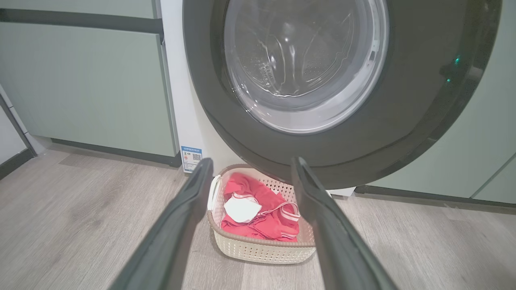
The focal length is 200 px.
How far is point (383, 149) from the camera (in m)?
0.283
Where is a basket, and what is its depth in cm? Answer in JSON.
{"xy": [262, 250], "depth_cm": 44.5}
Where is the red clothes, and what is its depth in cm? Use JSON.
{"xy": [269, 221], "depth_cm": 54.4}
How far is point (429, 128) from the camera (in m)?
0.228
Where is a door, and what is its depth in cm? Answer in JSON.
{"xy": [403, 133], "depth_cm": 25.9}
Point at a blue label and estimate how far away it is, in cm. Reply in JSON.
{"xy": [192, 157], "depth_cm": 66.9}
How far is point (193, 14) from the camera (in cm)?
38.6
